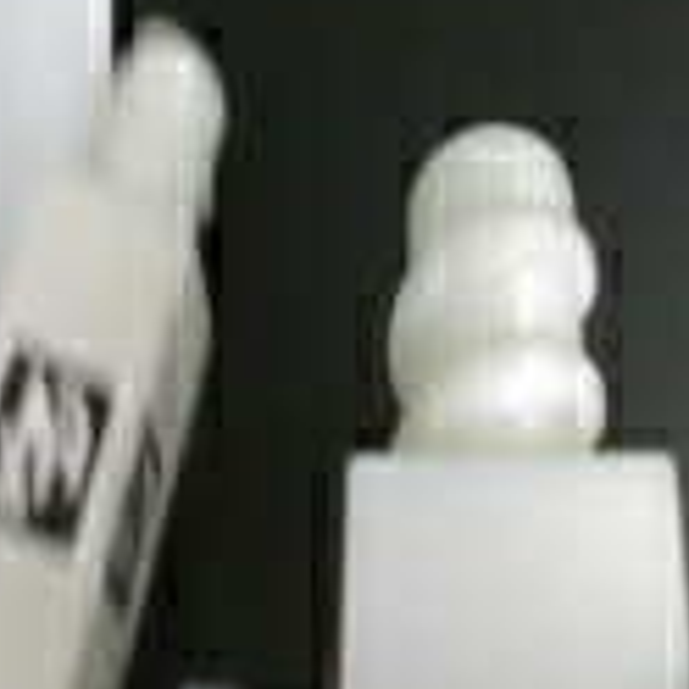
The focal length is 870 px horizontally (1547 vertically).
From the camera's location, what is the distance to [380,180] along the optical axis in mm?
209

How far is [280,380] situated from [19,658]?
0.063 metres

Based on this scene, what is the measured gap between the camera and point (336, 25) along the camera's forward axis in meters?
0.218

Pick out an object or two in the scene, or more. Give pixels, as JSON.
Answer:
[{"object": "held leg", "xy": [519, 591]}]

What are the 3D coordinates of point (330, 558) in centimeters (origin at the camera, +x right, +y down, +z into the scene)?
(-0.3, 2.6, 19.0)

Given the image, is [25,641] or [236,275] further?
[236,275]

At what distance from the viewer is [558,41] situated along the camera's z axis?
21.8cm

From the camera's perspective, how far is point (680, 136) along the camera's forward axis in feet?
0.699

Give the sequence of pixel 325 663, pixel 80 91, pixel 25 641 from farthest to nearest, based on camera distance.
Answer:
pixel 80 91 → pixel 325 663 → pixel 25 641

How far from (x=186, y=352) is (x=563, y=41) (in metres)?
0.105

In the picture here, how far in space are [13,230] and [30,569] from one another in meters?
0.061

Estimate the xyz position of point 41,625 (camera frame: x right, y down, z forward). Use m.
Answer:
(-0.050, 0.026, 0.156)

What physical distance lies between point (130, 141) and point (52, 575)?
5.0cm

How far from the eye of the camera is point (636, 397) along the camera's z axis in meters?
0.198

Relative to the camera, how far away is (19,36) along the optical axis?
21.5cm

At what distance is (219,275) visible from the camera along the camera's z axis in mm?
203

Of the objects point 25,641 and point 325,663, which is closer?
point 25,641

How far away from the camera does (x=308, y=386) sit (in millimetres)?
198
